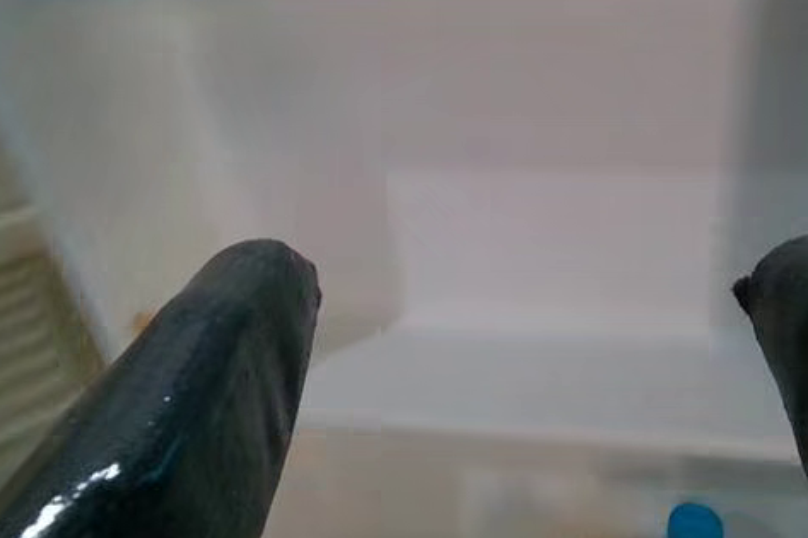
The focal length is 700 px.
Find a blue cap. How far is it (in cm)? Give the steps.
Location: (692, 533)
Endpoints: (667, 532), (723, 532)
Apparent size = 723 - 667 = 56 px
True size: about 3.0 cm
Depth = focal length * true size / apparent size = 700 * 3.0 / 56 = 37.5 cm
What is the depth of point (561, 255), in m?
0.302
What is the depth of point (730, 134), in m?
0.258
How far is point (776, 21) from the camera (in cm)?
22.5
